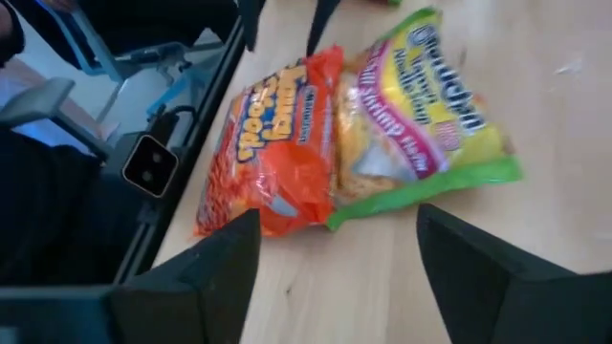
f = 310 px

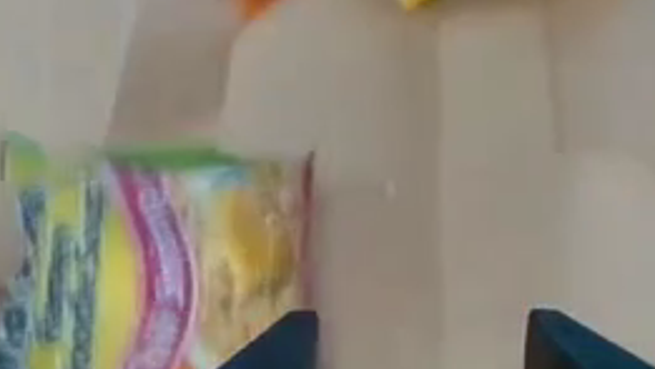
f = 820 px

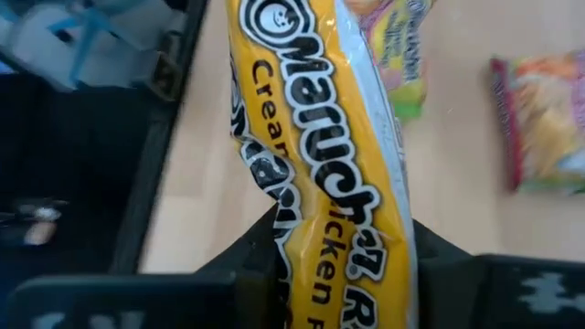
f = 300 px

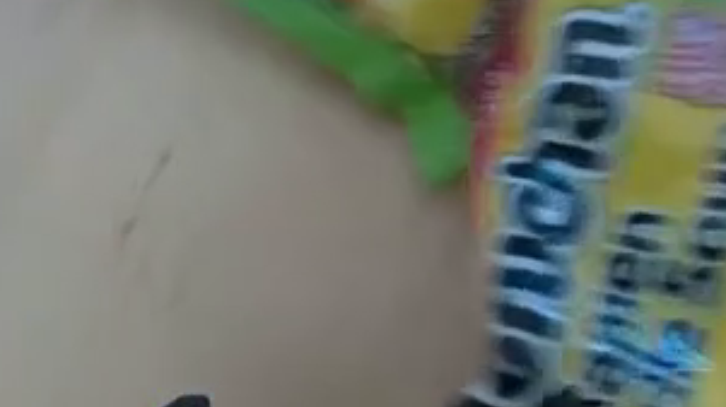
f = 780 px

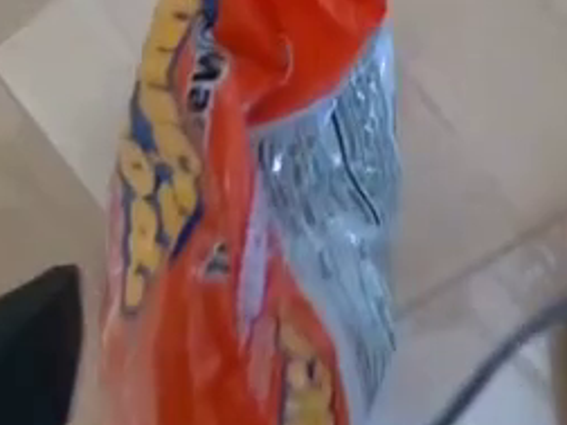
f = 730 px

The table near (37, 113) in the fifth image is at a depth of 20.0 cm.
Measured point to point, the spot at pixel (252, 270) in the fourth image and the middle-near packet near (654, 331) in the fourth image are 8.8 cm apart.
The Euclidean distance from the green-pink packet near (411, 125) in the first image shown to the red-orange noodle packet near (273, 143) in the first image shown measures 9.0 cm.
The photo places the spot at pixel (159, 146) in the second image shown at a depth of 34.3 cm.
